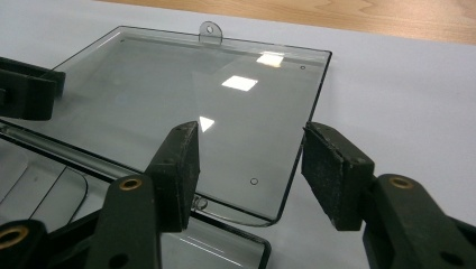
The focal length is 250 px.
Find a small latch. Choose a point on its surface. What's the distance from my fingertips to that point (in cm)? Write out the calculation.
Where the fingertips would meet: at (256, 148), depth ~ 11.2 cm
Small latch: at (210, 36), depth ~ 20.6 cm
Forward = object depth - fingertip depth = 20.6 - 11.2 = 9.4 cm
Right of the fingertips ~ -3.2 cm
Down from the fingertips ~ -9.0 cm
Straight-line distance = sqrt(forward**2 + right**2 + down**2) = sqrt(9.4**2 + (-3.2)**2 + (-9.0)**2) = 13.4 cm
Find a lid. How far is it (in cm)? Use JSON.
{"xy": [154, 80], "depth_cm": 19.5}
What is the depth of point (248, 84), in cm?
17.5
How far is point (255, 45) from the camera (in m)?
0.193
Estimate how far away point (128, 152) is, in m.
0.163
